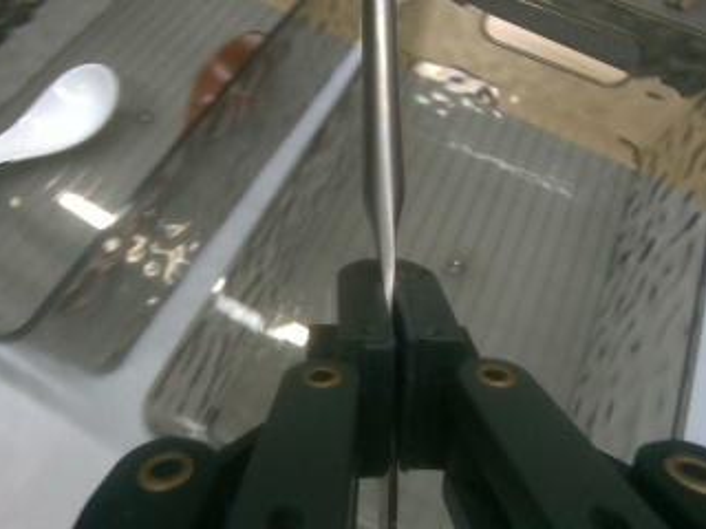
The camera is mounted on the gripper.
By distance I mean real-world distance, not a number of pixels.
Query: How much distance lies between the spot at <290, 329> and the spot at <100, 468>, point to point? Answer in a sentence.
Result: In the real scene, the spot at <290, 329> and the spot at <100, 468> are separated by 10.1cm, point to point.
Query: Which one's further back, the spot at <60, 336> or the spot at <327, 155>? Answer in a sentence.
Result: Seen from the camera, of the spot at <60, 336> and the spot at <327, 155> the further one is the spot at <327, 155>.
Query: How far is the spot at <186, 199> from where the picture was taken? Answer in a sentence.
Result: The camera sees the spot at <186, 199> at a depth of 20.2cm.
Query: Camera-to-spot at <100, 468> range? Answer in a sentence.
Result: In camera coordinates, the spot at <100, 468> has a depth of 20.3cm.
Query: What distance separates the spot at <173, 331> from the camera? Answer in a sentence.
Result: Judging by eye, the spot at <173, 331> is 22.8cm from the camera.
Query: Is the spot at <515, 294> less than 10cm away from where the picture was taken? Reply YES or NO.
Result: NO
